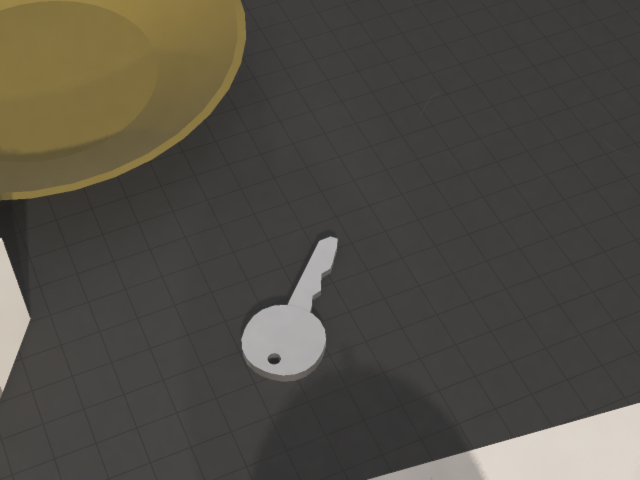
| the key @ x=291, y=326 range from camera (inches) | 13.5 |
| further back: point x=15, y=337 or point x=144, y=61 | point x=144, y=61 |
| real distance the key @ x=291, y=326 to point x=15, y=337 (inches) | 3.3 |
| point x=26, y=204 depth (from camera) (inches) | 14.9 |
| point x=144, y=61–point x=109, y=21 distance (inches) | 1.1 |
| camera depth of point x=21, y=127 (inches) | 15.6 |
| spatial distance point x=26, y=204 to point x=404, y=35 (inches) | 6.1 |
